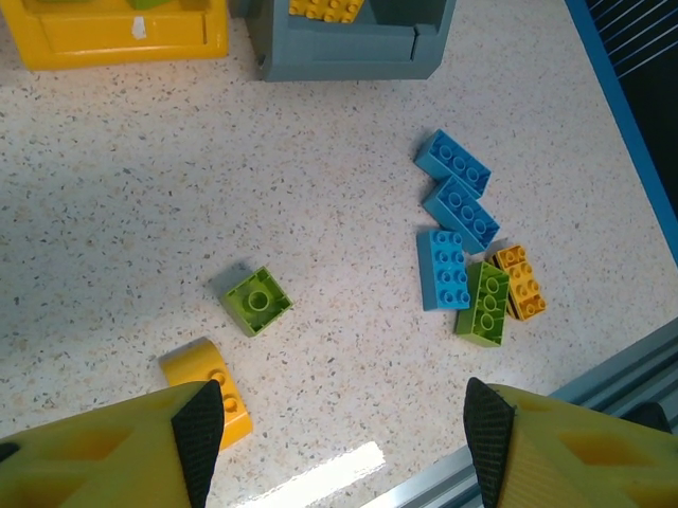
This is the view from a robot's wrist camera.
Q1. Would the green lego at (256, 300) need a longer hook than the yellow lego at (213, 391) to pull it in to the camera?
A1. Yes.

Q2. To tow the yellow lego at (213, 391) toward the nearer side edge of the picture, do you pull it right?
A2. No.

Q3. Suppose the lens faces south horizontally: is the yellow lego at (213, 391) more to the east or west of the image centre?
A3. East.

